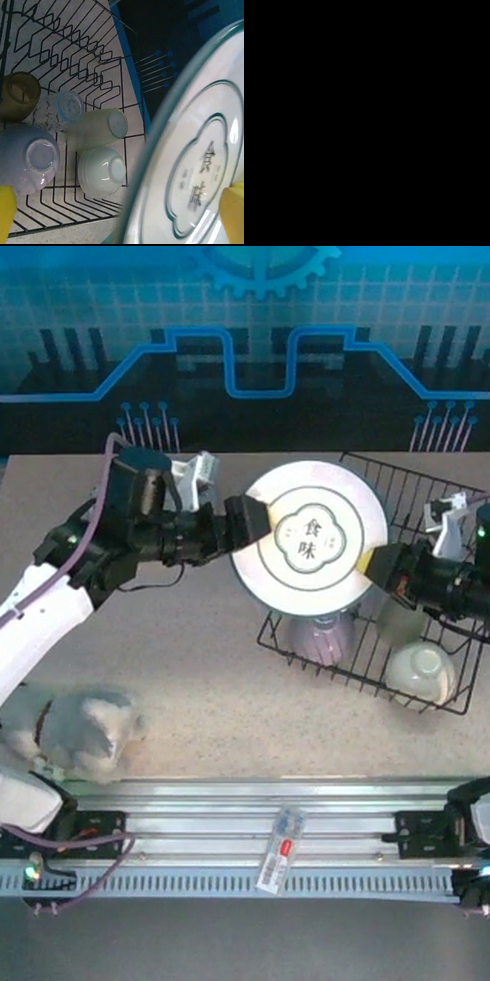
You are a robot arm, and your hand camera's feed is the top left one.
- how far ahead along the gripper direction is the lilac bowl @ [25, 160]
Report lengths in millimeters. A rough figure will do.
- 173 mm.
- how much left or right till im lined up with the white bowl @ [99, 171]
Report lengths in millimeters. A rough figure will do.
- 33 mm to the left.
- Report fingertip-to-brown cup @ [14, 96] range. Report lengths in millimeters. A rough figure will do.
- 259 mm.
